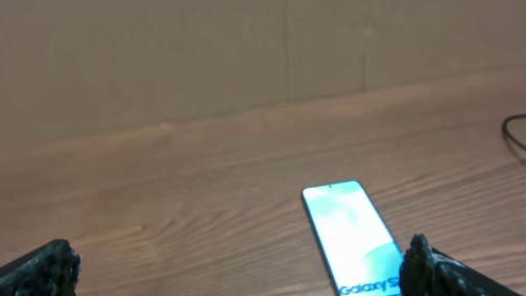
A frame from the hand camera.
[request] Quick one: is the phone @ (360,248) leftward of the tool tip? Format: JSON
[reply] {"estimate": false}
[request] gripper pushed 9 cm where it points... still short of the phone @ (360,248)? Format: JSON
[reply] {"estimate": true}
